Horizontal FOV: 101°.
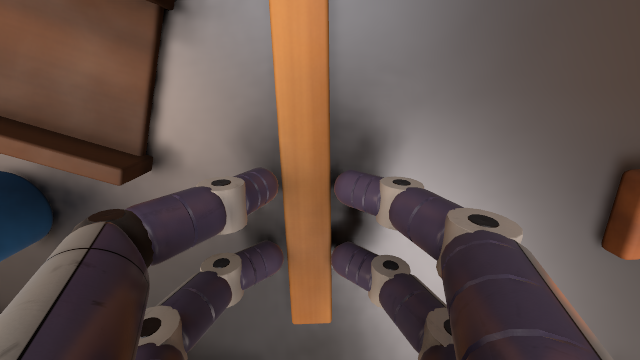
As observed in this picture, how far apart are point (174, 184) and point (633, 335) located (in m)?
0.45

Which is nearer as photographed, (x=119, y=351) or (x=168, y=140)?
(x=119, y=351)

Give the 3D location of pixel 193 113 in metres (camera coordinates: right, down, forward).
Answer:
(-0.088, -0.046, 0.185)

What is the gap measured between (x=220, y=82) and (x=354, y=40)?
9.3 centimetres

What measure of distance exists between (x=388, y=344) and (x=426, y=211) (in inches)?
7.57

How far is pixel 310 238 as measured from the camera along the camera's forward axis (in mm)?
203

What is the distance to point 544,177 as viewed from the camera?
0.20 meters

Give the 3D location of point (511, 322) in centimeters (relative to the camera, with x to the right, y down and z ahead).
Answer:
(4.5, 3.3, 6.2)

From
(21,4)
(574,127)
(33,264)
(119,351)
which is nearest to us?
(119,351)

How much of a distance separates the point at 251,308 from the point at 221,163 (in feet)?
0.44

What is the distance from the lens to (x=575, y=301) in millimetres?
245

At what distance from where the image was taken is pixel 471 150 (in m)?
0.20

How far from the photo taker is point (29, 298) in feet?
0.21

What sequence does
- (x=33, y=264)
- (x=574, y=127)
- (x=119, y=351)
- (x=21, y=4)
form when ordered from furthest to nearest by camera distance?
1. (x=33, y=264)
2. (x=574, y=127)
3. (x=21, y=4)
4. (x=119, y=351)

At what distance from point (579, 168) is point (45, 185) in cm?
40.3

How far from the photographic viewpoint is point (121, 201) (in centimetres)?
20.4

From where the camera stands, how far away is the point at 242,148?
0.19 metres

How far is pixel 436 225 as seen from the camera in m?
0.12

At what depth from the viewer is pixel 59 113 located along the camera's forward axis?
0.17m

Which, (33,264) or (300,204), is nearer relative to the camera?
(300,204)

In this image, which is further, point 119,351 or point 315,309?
point 315,309

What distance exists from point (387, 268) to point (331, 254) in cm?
5.9

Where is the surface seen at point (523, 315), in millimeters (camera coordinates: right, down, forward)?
(48, 32, 63)
